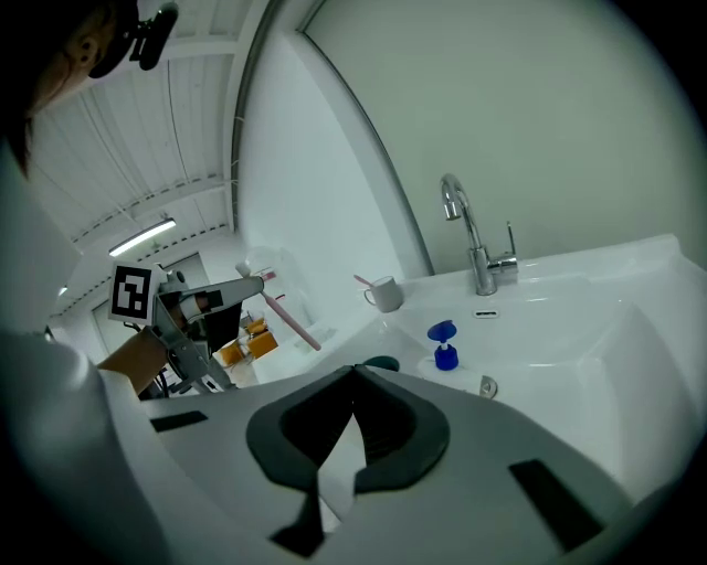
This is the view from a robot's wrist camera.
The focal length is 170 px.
The spot at pixel (257,305) appears at a camera distance of 336 cm.
From the camera's viewpoint, the closer of the spot at pixel (301,233) and the spot at pixel (484,211) is the spot at pixel (484,211).
The camera sees the spot at pixel (272,171) at a depth of 97 cm.
Looking through the camera, the spot at pixel (224,358) is about 251 cm away.
Measured in 3D, the distance from the spot at pixel (272,171) to the spot at pixel (234,173) is 158 cm.
Looking through the camera, the spot at pixel (371,279) is about 68 cm away.
The distance from the spot at pixel (257,305) to the spot at pixel (484,211) is 393 cm.
The camera is separated from the spot at pixel (234,173) by 181 cm.
